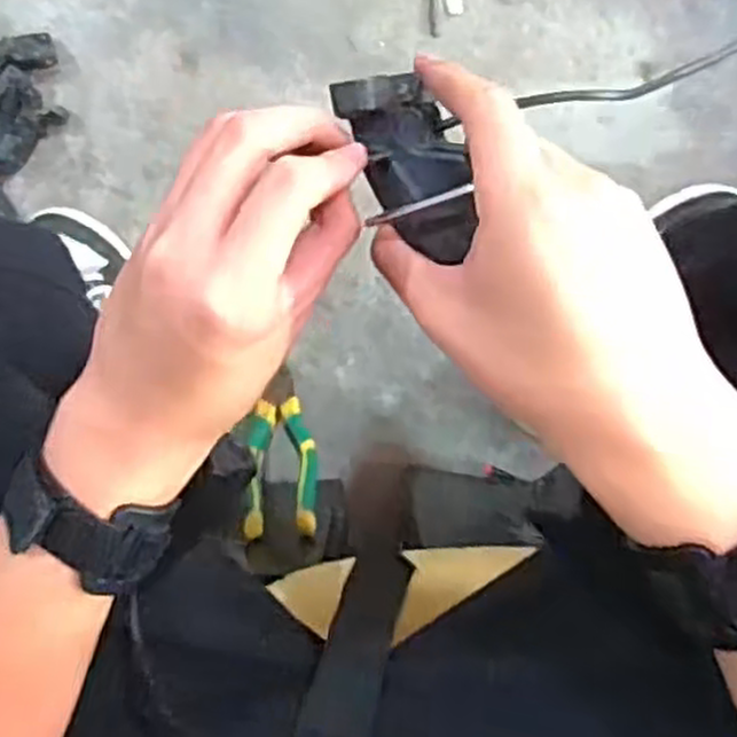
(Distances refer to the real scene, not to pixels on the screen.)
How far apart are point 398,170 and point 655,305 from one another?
0.312 feet

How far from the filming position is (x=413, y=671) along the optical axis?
0.426m

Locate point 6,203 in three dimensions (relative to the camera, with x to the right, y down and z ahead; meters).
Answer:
(-0.348, -0.158, 0.789)

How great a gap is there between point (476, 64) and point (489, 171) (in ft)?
1.798

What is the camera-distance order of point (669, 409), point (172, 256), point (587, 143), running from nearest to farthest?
point (172, 256) → point (669, 409) → point (587, 143)

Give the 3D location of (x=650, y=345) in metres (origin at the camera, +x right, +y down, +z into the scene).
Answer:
(0.088, -0.009, 0.288)

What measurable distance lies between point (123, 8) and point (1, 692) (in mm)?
651

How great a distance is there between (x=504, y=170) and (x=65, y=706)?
264 mm

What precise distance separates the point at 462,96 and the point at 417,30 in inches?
21.07

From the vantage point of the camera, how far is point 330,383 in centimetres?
81.8

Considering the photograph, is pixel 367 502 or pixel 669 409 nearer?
pixel 669 409

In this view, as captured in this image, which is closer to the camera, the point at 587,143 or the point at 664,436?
the point at 664,436

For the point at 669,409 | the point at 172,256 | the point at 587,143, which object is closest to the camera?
the point at 172,256

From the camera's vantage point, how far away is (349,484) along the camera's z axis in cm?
83.5

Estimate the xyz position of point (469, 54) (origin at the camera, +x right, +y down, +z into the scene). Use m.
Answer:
(0.093, -0.288, 0.770)

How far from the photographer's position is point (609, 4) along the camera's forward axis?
2.545 ft

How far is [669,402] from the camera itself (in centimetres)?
28.8

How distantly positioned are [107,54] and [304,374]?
363mm

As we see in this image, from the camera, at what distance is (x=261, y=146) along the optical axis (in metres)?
0.266

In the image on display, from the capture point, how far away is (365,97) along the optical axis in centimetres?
28.9

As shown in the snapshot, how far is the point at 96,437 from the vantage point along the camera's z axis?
0.989 ft

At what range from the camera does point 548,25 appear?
76.7cm
